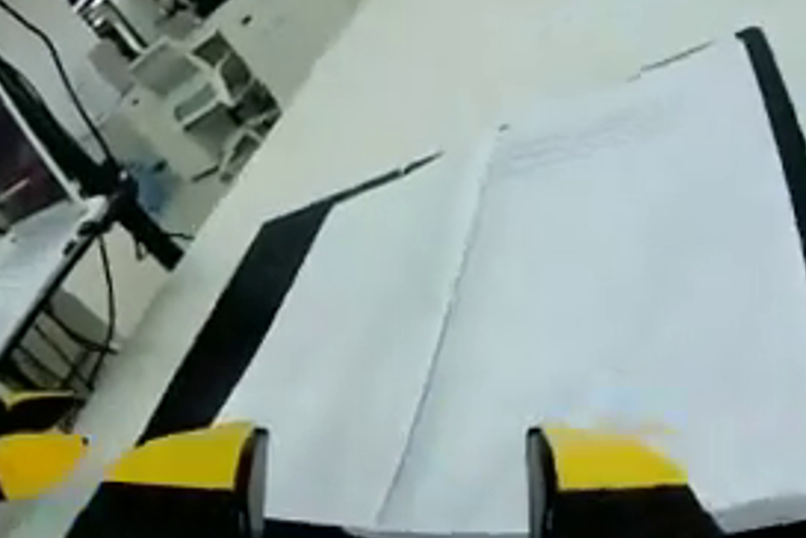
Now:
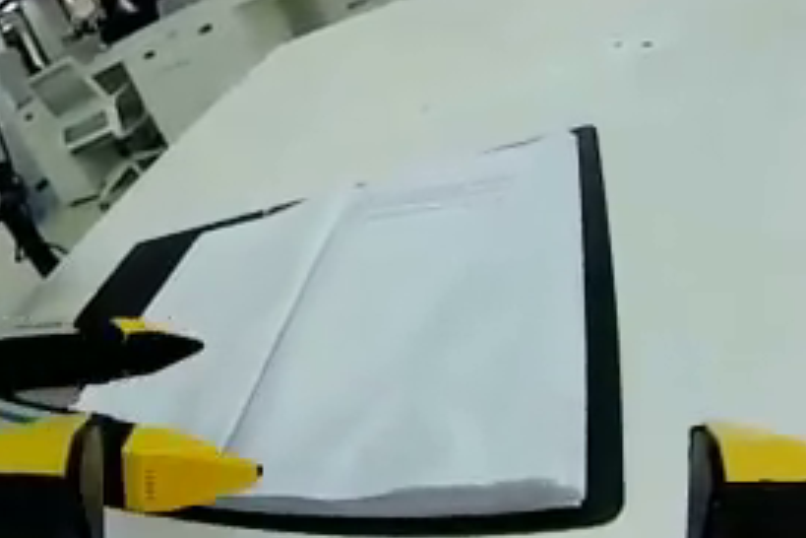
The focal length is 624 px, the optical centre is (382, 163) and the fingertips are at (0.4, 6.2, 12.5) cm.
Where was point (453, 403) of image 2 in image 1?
[675, 375]
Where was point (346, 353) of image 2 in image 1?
[531, 331]
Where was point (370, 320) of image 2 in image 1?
[552, 288]
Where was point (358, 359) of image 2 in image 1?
[547, 338]
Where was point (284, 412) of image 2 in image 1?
[469, 409]
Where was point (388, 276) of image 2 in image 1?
[562, 231]
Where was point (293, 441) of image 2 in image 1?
[484, 449]
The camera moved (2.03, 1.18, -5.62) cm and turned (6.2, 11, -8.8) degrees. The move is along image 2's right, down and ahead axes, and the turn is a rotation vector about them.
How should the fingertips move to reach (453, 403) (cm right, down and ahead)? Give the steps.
Match in image 1: (675, 375)
Lens distortion: too large to triangulate
Depth by eye ≈ 27.3 cm
Right of the camera ≈ 3.3 cm
Down from the camera ≈ 11.1 cm
From the fingertips = (right, down, depth) − fingertips = (3.3, 11.1, 27.3) − (0.4, 6.2, 12.5) = (2.9, 4.9, 14.8) cm
Between the fingers? no
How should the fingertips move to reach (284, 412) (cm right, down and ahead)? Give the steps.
Match in image 1: (469, 409)
Lens distortion: large, but it has little effect on this depth
Corrected for the turn = (469, 409) rotated by (-6.2, -11, 8.8) degrees = (304, 492)
Disparity in y = 492 − 412 = 80 px
Pixels from centre = 492 − 163 = 329 px
Depth = (focal length × move down − pixels from centre × move ahead) ÷ disparity = (624 × 1.18 − 329 × (-5.62)) ÷ 80 = (736.32 − (-1848.98)) ÷ 80 = 2585.3 ÷ 80 = 32.3 cm
Right of the camera ≈ -5.4 cm
Down from the camera ≈ 13.8 cm
From the fingertips = (right, down, depth) − fingertips = (-5.4, 13.8, 32.3) − (0.4, 6.2, 12.5) = (-5.8, 7.6, 19.8) cm
Between the fingers? no
